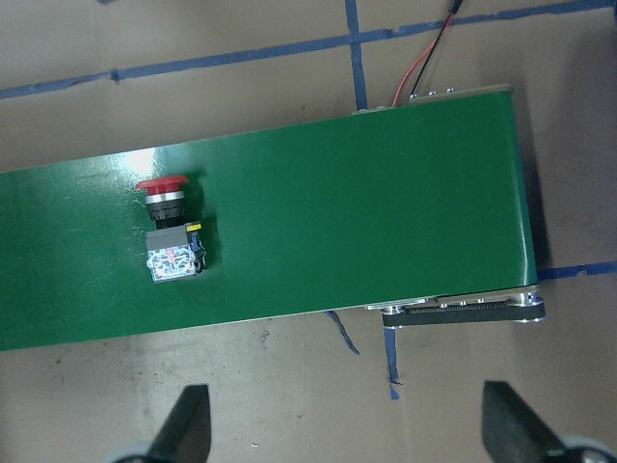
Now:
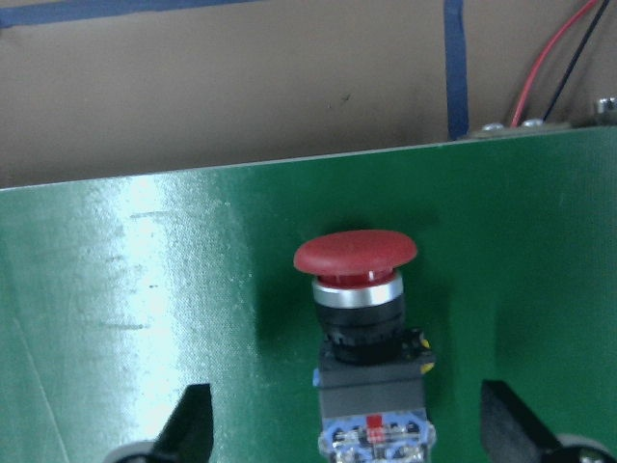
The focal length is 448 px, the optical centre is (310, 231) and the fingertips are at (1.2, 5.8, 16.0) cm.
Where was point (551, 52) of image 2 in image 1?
[411, 74]
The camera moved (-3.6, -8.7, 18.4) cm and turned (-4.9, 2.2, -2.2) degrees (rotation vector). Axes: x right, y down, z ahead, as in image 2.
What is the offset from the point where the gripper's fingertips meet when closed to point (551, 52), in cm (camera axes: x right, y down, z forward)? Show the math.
Match in image 1: (411, 74)
Lens distortion: small
Without the rotation = (411, 74) rotated by (4.9, -2.2, 2.2) degrees = (403, 35)
Disparity in x = 403 - 551 = -148 px
Pixels from centre = 403 - 310 = 93 px
Depth = (focal length · move right - pixels from centre · move ahead) / disparity = (448 · (-3.6) - 93 · 18.4) / (-148) = (-1612.8 - 1711.2) / (-148) = -3324 / (-148) = 22.5 cm
Right of the camera = (x - centre x) · depth / focal length = (551 - 310) · 22.5 / 448 = 12.1 cm
Down from the camera = (y - centre y) · depth / focal length = (52 - 231) · 22.5 / 448 = -9.0 cm
From the fingertips = (right, down, depth) - fingertips = (12.1, -9.0, 22.5) - (1.2, 5.8, 16.0) = (10.9, -14.8, 6.5) cm
Is that point where the fingertips would close? no
